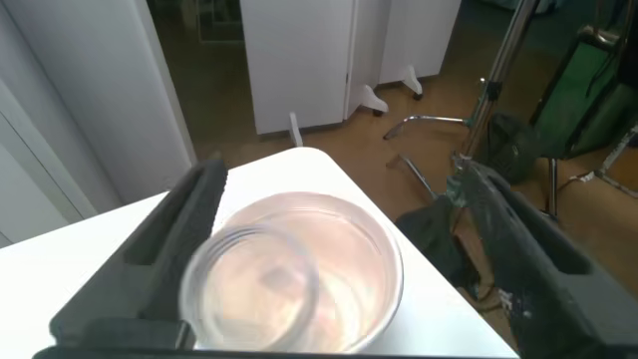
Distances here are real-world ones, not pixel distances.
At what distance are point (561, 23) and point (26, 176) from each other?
11.519 ft

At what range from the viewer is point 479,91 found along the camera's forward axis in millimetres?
1779

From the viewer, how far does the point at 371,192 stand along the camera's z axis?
4.022 feet

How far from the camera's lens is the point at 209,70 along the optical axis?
1881mm

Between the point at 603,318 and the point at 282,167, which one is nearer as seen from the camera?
the point at 603,318

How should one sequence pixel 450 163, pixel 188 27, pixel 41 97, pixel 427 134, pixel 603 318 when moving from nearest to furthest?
1. pixel 603 318
2. pixel 41 97
3. pixel 450 163
4. pixel 427 134
5. pixel 188 27

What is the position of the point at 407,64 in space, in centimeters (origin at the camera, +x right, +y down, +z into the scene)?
(48.3, -63.4, 172.1)

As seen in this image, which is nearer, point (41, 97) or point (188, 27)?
point (41, 97)

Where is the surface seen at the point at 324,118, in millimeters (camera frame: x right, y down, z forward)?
(35, -288, 1437)

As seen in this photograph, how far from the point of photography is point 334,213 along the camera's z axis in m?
0.139

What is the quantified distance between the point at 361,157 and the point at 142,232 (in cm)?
130.8

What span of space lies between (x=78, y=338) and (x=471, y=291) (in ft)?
3.399

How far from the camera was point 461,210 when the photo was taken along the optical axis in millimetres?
958

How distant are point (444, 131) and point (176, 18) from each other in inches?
81.45

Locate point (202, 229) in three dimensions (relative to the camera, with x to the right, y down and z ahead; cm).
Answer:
(-3.7, 1.5, 10.5)

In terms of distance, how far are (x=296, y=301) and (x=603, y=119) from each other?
163.4cm

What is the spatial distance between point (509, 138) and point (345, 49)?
0.689 metres

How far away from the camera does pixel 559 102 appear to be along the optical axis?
4.347ft

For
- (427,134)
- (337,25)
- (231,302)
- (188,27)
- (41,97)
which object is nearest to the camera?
(231,302)

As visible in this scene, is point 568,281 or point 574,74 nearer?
point 568,281

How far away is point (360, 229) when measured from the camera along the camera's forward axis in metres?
0.136

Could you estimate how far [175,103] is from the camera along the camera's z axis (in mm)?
801

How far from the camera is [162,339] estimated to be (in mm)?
62
